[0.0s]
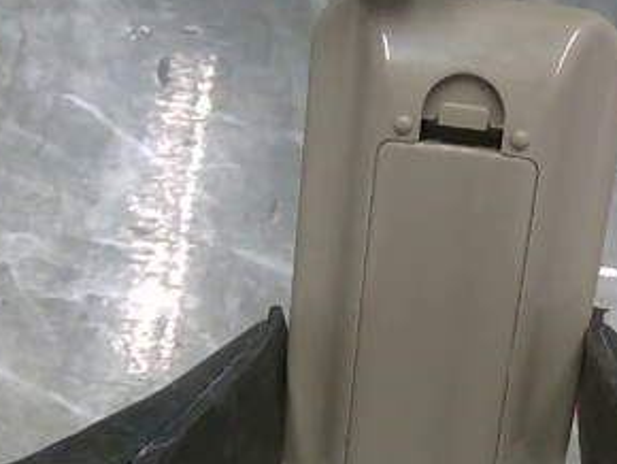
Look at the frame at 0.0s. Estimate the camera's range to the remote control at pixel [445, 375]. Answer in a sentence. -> The estimated depth of the remote control at pixel [445, 375] from the camera is 12.7 cm.
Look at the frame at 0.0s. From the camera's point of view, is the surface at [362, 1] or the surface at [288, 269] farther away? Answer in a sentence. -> Of the surface at [288, 269] and the surface at [362, 1], the one sitting further away is the surface at [288, 269].
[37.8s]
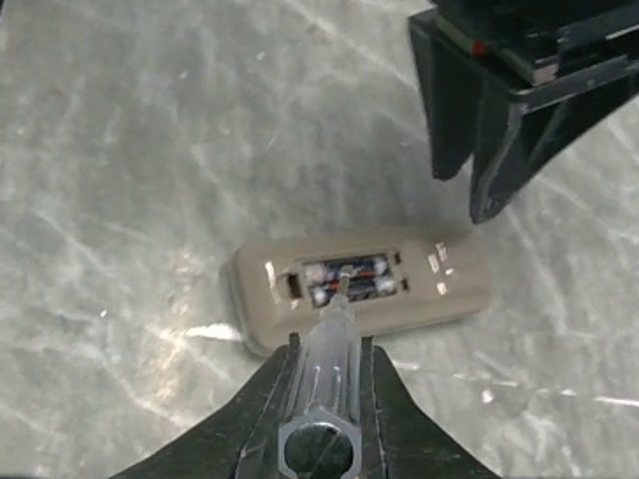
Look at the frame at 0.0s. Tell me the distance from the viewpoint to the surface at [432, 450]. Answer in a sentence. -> The distance from the camera to the surface at [432, 450] is 12.9 cm.
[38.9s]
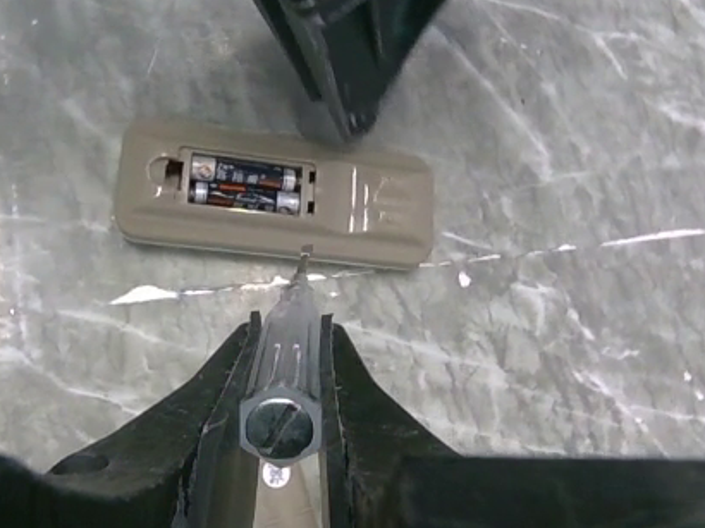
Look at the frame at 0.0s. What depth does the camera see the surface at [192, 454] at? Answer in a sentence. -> The depth at the surface at [192, 454] is 10.1 cm.
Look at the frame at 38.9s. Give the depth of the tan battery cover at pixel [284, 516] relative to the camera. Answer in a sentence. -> From the lens, the tan battery cover at pixel [284, 516] is about 26.5 cm away.
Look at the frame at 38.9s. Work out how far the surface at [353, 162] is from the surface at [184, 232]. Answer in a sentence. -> The segment joining the surface at [353, 162] and the surface at [184, 232] has a length of 7.5 cm.
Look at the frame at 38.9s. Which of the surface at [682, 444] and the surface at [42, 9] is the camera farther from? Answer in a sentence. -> Given the surface at [682, 444] and the surface at [42, 9], the farther one from the lens is the surface at [682, 444].
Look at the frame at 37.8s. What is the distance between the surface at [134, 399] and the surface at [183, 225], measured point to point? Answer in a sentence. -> Measured point to point, the surface at [134, 399] and the surface at [183, 225] are 7.9 cm apart.
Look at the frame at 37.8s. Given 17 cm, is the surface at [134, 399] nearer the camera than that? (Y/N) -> N
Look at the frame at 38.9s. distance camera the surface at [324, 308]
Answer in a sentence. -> Measured from the camera, the surface at [324, 308] is 28.9 cm away.
